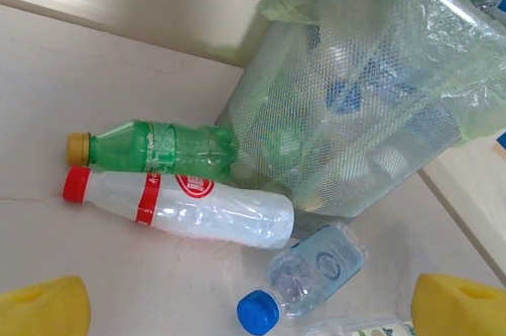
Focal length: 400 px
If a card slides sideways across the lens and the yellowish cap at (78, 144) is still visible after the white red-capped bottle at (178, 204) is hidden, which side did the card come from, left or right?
Right.
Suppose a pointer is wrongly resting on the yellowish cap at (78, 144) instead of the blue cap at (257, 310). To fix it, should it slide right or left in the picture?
Right.
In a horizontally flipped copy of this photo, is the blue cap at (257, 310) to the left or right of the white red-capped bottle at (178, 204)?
Left.
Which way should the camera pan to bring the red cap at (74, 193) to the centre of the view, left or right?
Left.
